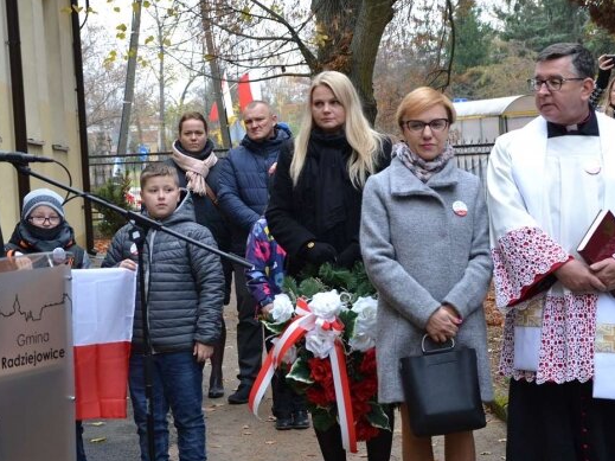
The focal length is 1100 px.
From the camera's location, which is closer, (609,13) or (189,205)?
(189,205)

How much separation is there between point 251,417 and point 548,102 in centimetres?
398

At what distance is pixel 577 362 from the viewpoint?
13.6 ft

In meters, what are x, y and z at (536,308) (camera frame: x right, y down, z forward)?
(0.88, 0.30, 4.29)

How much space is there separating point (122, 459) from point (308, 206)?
7.59 ft

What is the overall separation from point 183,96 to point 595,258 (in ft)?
143

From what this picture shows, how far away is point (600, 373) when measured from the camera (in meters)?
4.12

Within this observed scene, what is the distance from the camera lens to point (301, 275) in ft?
17.2

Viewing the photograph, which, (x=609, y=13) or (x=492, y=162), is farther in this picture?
(x=609, y=13)

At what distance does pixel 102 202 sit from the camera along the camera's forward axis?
177 inches

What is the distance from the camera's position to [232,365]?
31.6 ft

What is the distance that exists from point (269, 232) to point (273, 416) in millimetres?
2578

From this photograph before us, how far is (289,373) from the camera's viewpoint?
5.00m

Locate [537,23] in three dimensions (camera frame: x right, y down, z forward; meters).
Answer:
(11.84, -10.69, 56.96)

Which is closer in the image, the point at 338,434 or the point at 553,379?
the point at 553,379

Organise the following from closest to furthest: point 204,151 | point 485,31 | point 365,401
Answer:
1. point 365,401
2. point 204,151
3. point 485,31

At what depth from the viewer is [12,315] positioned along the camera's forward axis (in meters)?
3.61

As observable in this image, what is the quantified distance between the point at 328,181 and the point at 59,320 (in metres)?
1.74

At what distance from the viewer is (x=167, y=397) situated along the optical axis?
5.72m

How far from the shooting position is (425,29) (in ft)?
48.3

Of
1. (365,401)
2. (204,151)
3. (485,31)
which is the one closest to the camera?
(365,401)

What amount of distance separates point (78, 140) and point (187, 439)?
546 inches

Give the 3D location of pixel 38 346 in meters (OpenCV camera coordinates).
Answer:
(-0.92, 0.40, 3.75)
